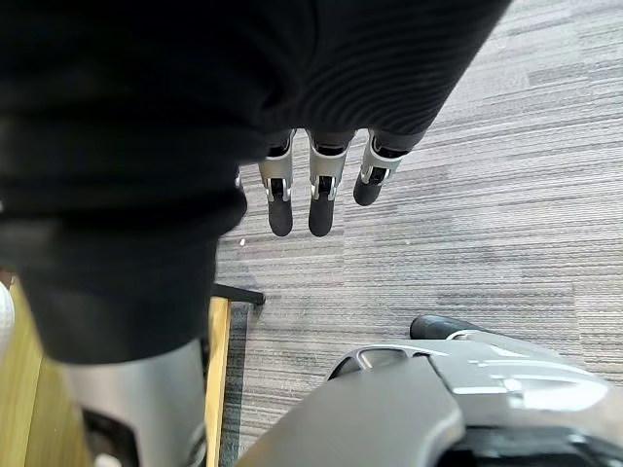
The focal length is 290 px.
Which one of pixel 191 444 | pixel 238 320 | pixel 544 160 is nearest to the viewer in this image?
pixel 191 444

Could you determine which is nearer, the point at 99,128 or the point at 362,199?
the point at 99,128

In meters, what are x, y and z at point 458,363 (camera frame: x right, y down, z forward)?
(0.053, 0.041, 0.102)

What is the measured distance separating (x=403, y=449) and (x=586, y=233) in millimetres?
585

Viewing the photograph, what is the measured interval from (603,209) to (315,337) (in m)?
0.523

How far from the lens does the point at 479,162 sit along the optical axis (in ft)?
1.766

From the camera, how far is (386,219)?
578mm

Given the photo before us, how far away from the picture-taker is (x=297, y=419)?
7.9 centimetres

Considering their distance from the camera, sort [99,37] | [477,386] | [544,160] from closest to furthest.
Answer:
[99,37] < [477,386] < [544,160]

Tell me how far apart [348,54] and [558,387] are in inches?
4.30

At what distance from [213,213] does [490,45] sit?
2.502 ft

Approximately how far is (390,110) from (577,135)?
0.627 metres

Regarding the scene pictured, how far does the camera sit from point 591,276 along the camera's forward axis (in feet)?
1.459

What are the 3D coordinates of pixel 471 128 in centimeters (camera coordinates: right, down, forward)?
(31.9, -22.1, 55.7)

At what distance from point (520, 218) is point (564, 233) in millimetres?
65

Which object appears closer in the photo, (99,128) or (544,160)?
(99,128)

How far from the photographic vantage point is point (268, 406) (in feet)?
1.917

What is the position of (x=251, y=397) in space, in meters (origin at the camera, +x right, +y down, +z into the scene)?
(-0.106, 0.311, 0.601)

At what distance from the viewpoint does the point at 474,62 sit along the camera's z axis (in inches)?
23.02

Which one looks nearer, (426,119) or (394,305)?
(426,119)

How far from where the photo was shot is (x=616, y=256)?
0.438m

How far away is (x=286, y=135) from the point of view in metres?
0.093

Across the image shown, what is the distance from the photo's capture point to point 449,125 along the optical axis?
1.879ft
